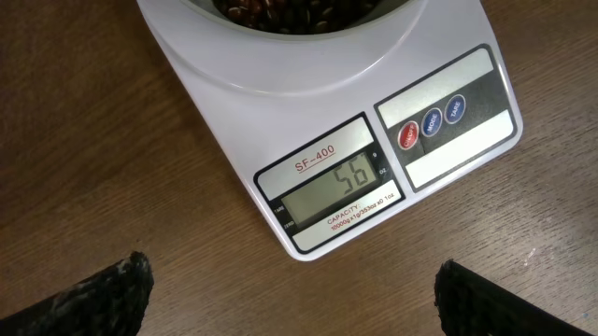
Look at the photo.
The sideways correction needed to align the end effector with the scale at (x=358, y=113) is 3 cm to the right.
The gripper-frame vertical offset from the gripper line to the scale comes out to 3 cm up.
Counting only the direction the gripper points, the scale is ahead of the jaw tips by 8 cm.
